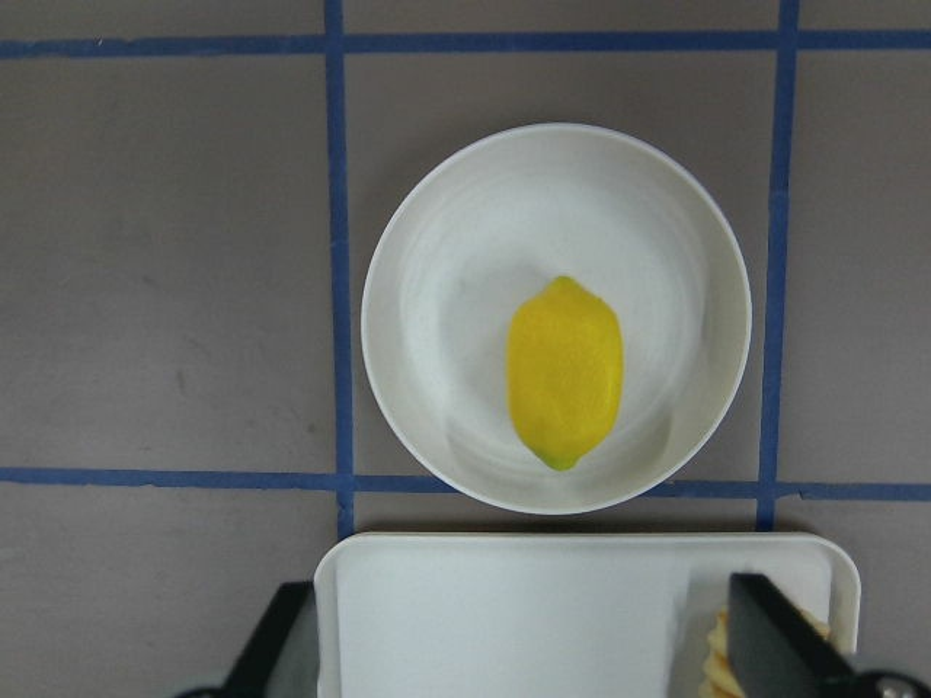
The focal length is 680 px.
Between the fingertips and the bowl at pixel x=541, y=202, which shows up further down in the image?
The fingertips.
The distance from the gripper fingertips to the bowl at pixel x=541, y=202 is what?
245 mm.
